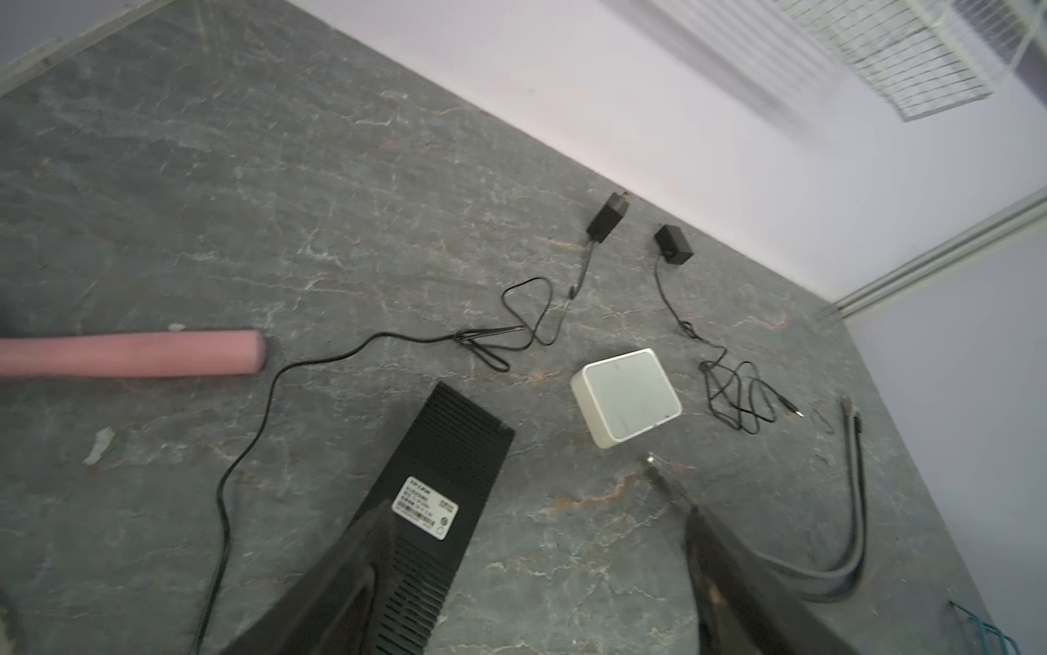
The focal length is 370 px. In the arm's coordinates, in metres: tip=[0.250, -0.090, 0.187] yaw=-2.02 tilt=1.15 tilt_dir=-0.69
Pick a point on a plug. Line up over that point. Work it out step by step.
Plug: pixel (616, 206)
Spot straight below the gripper: (390, 579)
Gap right in the image ≈ 0.183 m
Gap up in the image ≈ 0.359 m
Image right, in the arm's axes = (cos(yaw), sin(yaw)) = (cos(-2.02), sin(-2.02)) = (-0.434, -0.901)
Image up, in the arm's axes = (-sin(yaw), cos(yaw)) = (0.901, -0.434)
Move = gap right × image right + gap up × image up = 0.183 × (-0.434, -0.901) + 0.359 × (0.901, -0.434) = (0.244, -0.321) m
Target = tip + move = (0.250, -0.090) + (0.244, -0.321) = (0.494, -0.411) m
Length of the move = √(0.244² + (-0.321)²) = 0.403 m
Already lined up (within 0.02 m)? 0.403 ≥ 0.02, so no
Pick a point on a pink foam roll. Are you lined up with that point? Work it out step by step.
Pink foam roll: pixel (154, 353)
Spot straight below the gripper: (390, 579)
Gap right in the image ≈ -0.148 m
Gap up in the image ≈ 0.093 m
Image right, in the arm's axes = (cos(yaw), sin(yaw)) = (cos(-2.02), sin(-2.02)) = (-0.434, -0.901)
Image up, in the arm's axes = (-sin(yaw), cos(yaw)) = (0.901, -0.434)
Move = gap right × image right + gap up × image up = -0.148 × (-0.434, -0.901) + 0.093 × (0.901, -0.434) = (0.148, 0.093) m
Target = tip + move = (0.250, -0.090) + (0.148, 0.093) = (0.398, 0.003) m
Length of the move = √(0.148² + 0.093²) = 0.175 m
Lined up (within 0.02 m)? 0.175 ≥ 0.02, so no
